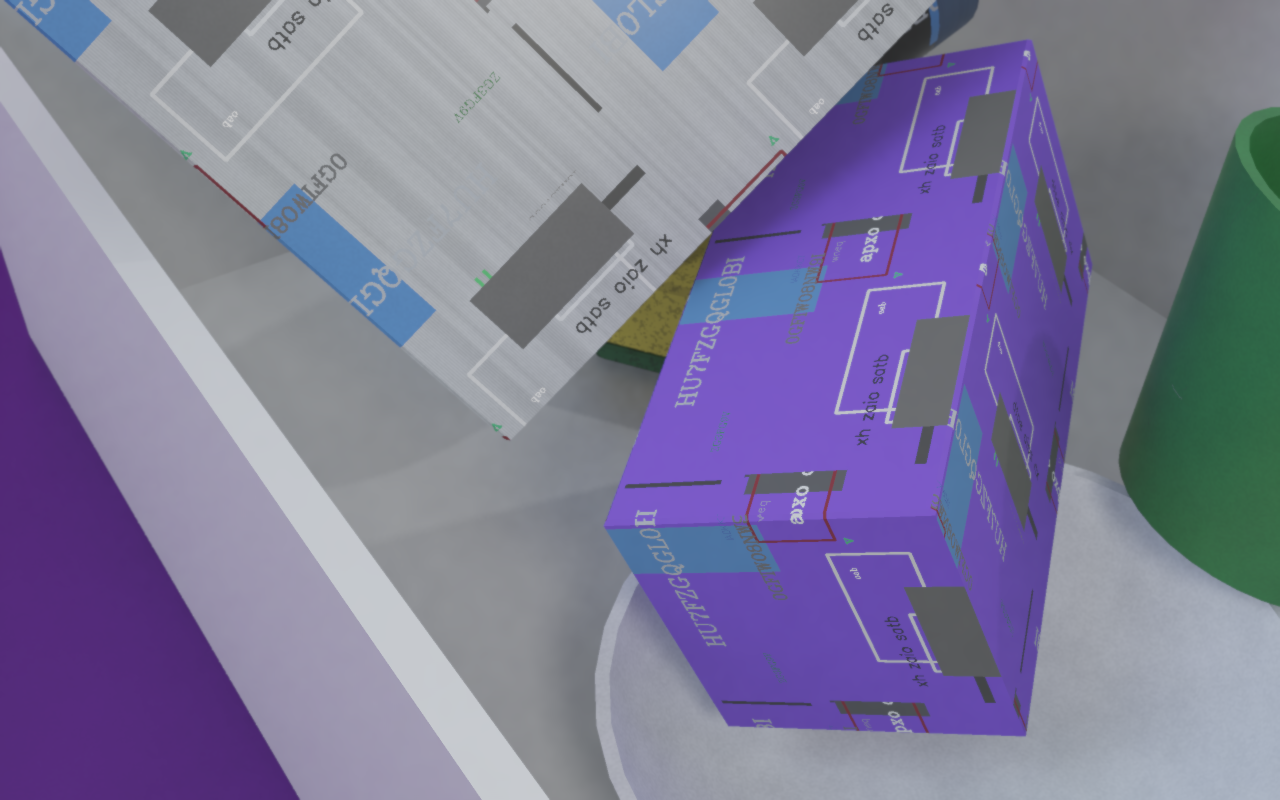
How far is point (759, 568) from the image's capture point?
28.8cm

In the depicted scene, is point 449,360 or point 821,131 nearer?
point 449,360

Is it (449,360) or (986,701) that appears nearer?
(986,701)

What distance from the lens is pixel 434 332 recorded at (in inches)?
12.55

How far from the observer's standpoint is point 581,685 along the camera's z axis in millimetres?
375

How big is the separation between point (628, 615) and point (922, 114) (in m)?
0.126

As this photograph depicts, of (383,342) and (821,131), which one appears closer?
(821,131)

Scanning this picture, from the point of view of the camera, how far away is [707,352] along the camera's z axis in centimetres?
31.4

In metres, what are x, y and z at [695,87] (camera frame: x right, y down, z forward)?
(0.011, -0.062, 0.313)

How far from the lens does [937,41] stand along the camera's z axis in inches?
17.49

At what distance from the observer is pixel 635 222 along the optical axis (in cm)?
31.9

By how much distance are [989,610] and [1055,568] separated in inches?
3.79

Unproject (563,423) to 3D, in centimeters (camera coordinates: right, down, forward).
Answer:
(-2.2, 0.7, 44.8)

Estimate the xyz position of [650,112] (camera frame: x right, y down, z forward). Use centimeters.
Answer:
(0.2, -5.7, 31.3)

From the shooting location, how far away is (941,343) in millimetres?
289

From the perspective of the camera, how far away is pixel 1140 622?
36.4 centimetres

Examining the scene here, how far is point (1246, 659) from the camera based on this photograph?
1.127ft

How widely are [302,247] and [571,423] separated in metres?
0.150

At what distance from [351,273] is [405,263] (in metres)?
0.011

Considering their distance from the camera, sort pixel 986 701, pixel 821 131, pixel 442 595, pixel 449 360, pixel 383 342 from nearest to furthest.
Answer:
1. pixel 986 701
2. pixel 449 360
3. pixel 821 131
4. pixel 442 595
5. pixel 383 342

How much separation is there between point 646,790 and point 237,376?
0.117 m

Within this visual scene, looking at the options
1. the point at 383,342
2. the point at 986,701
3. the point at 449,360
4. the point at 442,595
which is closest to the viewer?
the point at 986,701

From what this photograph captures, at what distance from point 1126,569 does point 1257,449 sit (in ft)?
0.212
